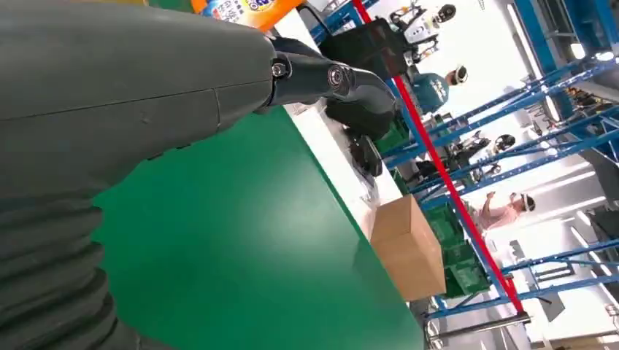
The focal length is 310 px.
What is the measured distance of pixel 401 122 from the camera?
2310mm

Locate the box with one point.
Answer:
(409, 249)
